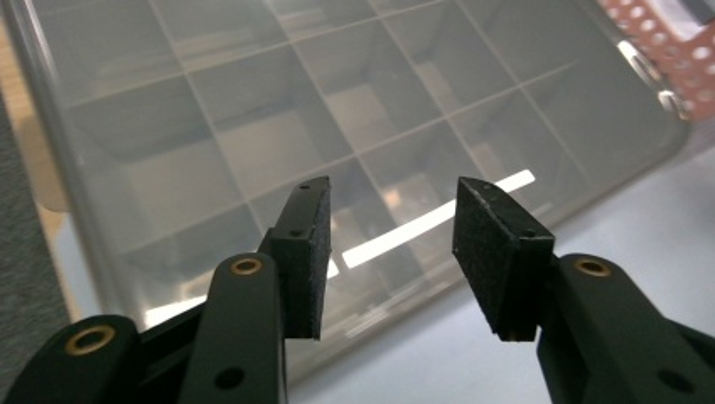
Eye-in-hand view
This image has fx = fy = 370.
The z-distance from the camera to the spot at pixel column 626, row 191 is 0.292 meters.
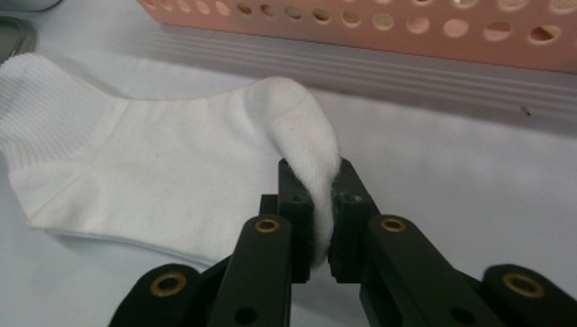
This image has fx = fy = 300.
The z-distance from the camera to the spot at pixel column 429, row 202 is 0.125 meters.
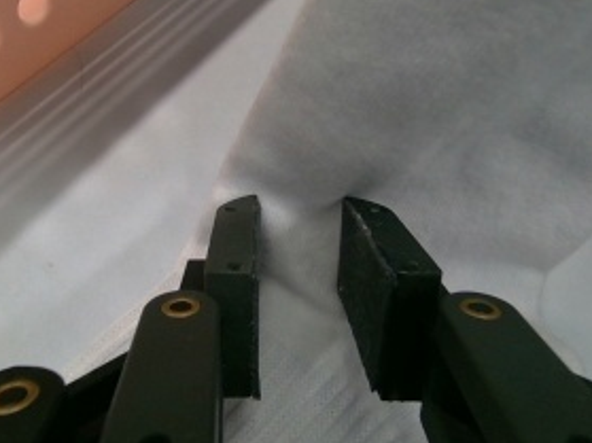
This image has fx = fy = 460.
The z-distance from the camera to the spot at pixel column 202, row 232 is 0.106 meters.
